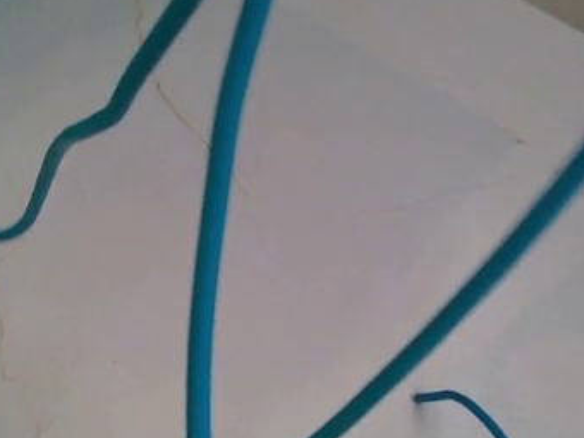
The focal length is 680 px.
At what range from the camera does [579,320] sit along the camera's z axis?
0.283 meters

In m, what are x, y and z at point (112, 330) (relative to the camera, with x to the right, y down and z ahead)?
(-0.052, 0.032, 0.190)

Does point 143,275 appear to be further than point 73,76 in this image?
No

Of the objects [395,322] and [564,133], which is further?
[564,133]

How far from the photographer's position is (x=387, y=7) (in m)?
0.404

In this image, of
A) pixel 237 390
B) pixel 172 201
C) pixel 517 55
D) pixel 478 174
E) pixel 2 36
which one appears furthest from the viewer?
pixel 517 55

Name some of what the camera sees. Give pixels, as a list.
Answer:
- blue cable [206, 298]

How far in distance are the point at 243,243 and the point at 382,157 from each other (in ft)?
0.310

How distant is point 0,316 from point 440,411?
0.458 feet

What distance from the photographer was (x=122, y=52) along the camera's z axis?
0.278 m

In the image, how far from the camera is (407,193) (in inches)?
11.52

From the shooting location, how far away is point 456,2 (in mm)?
448

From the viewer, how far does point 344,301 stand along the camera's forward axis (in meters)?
0.236

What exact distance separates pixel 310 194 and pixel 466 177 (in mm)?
89

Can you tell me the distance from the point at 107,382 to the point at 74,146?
91mm

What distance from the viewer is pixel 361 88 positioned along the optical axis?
334mm

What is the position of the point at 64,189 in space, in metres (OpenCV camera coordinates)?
(-0.075, -0.010, 0.217)

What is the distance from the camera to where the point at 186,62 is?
29.1cm
